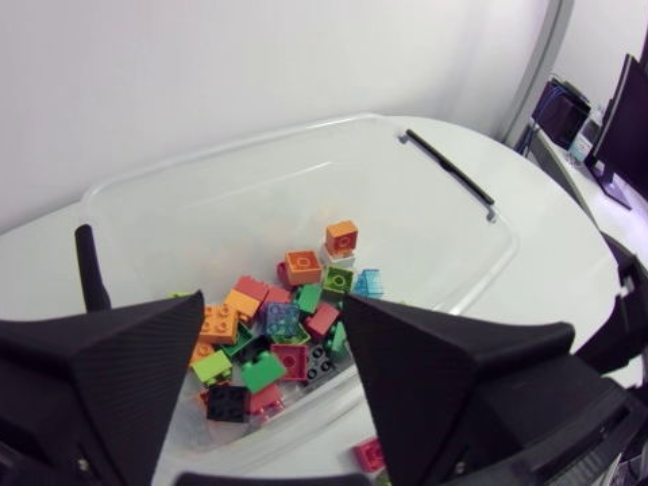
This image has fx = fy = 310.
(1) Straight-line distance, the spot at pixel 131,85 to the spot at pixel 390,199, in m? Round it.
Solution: 0.36 metres
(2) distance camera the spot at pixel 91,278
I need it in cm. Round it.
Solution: 12 centimetres
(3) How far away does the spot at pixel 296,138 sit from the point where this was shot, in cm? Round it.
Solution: 24 centimetres
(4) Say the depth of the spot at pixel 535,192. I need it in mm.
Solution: 639 millimetres
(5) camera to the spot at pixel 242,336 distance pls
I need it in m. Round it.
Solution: 0.28 metres
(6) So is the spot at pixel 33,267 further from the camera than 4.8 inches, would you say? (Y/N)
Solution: Y
